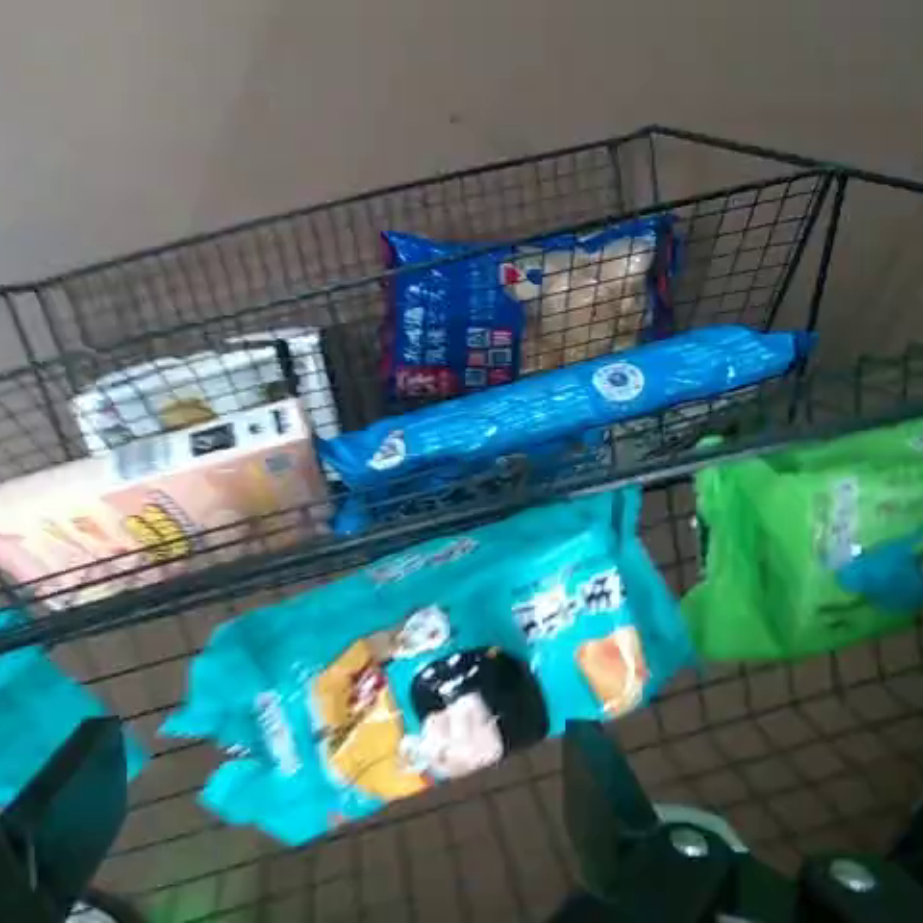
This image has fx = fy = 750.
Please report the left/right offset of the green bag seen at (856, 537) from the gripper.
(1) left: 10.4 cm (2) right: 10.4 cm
(2)
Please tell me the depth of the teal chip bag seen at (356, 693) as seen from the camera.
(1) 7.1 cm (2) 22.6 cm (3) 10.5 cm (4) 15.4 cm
(4)
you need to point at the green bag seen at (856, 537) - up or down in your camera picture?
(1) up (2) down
(1)
